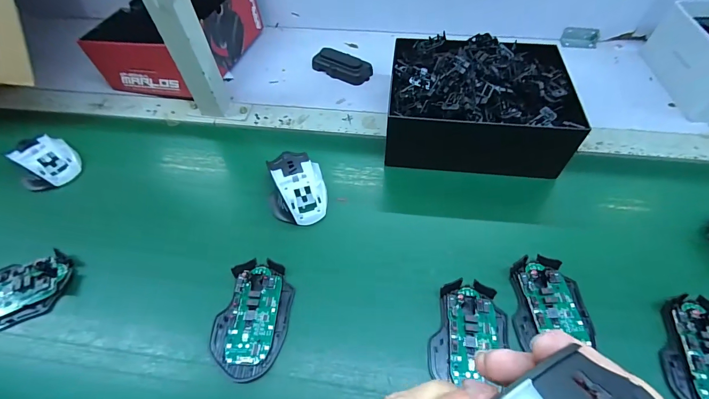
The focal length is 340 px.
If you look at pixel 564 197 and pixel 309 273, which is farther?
pixel 564 197

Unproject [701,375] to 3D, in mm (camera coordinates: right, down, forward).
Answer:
(310, 158, 303)

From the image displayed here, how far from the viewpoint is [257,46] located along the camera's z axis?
644 millimetres

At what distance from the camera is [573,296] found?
35.2cm

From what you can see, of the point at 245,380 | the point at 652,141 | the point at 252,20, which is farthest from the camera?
the point at 252,20

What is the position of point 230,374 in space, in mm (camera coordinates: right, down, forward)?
(-116, 164, 319)

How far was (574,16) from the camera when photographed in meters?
0.71

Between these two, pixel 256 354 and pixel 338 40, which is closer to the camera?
pixel 256 354

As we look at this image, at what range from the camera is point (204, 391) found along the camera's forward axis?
0.32 meters

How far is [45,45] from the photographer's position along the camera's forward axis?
0.68 metres

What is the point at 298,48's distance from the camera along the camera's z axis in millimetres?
643

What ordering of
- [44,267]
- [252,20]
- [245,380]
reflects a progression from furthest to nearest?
[252,20] → [44,267] → [245,380]

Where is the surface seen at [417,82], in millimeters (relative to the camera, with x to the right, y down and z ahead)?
(81, -150, 434)

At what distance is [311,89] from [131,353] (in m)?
0.44

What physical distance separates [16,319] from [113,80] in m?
0.38

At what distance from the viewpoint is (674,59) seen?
54.6 centimetres

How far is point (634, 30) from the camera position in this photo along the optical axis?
24.54 inches

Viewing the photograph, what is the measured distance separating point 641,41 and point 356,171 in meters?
0.60

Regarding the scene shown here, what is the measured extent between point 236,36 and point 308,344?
1.716ft

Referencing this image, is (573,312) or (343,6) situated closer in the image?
(573,312)

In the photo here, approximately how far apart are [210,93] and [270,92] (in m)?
0.11

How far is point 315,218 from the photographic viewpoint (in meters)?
0.42

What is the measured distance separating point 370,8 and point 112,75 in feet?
1.54
